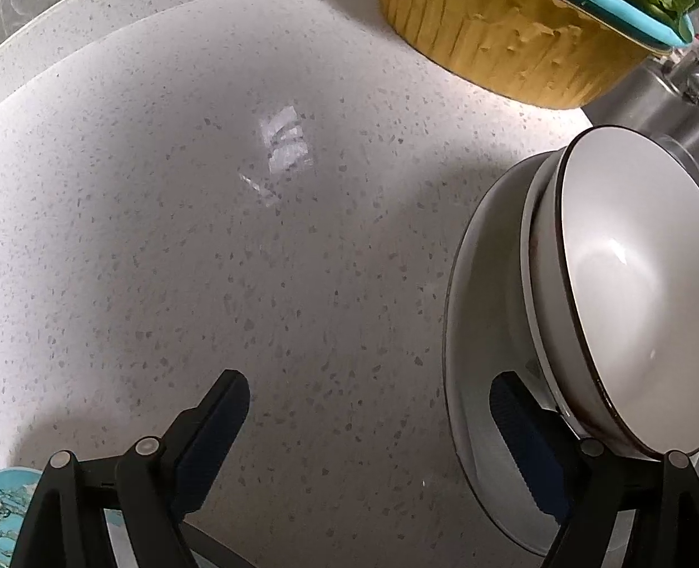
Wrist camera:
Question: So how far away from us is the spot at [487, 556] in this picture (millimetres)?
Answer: Maybe 127 mm.

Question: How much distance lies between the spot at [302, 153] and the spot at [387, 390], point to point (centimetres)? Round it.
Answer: About 13 cm apart.

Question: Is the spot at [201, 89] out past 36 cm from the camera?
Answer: no

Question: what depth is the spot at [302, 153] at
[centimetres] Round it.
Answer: It's roughly 18 cm from the lens.

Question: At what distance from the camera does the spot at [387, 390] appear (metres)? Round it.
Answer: Maybe 0.15 m.

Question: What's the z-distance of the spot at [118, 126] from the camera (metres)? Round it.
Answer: 0.18 m or so.

